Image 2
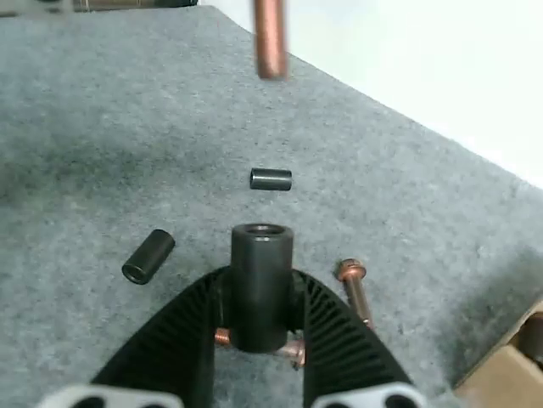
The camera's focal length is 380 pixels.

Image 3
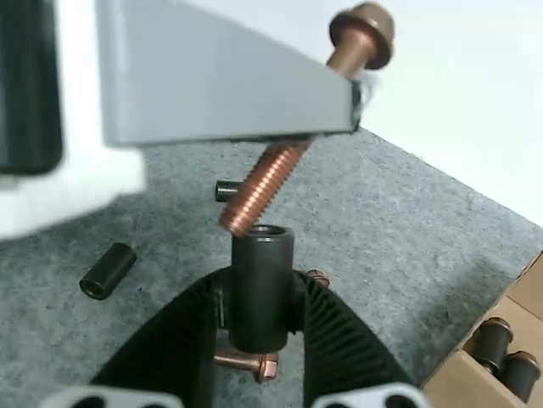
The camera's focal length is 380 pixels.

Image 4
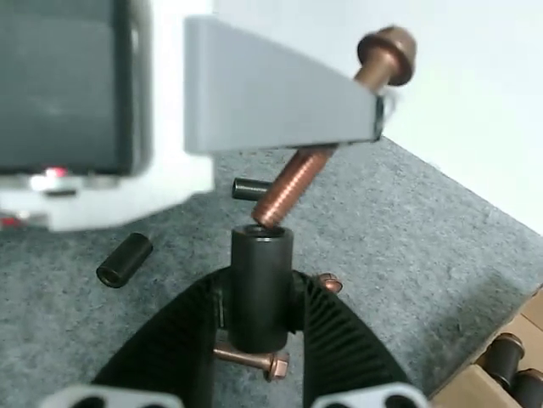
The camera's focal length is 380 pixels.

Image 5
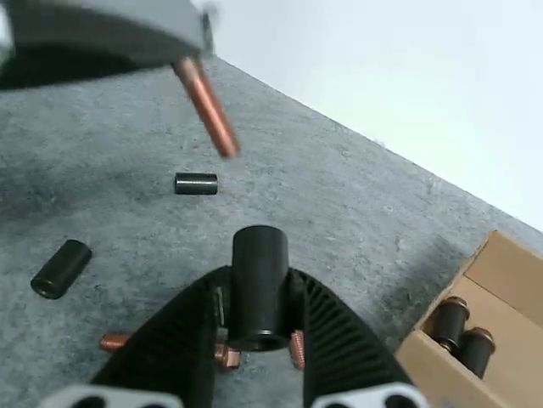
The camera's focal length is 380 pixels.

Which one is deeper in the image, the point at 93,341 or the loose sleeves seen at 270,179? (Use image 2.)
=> the loose sleeves seen at 270,179
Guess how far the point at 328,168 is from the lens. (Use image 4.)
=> ~40.6 centimetres
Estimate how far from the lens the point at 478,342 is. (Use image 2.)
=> ~24.7 centimetres
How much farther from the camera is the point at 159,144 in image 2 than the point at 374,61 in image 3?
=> 23.8 centimetres
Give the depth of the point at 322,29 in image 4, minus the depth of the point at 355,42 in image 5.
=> 7.4 centimetres
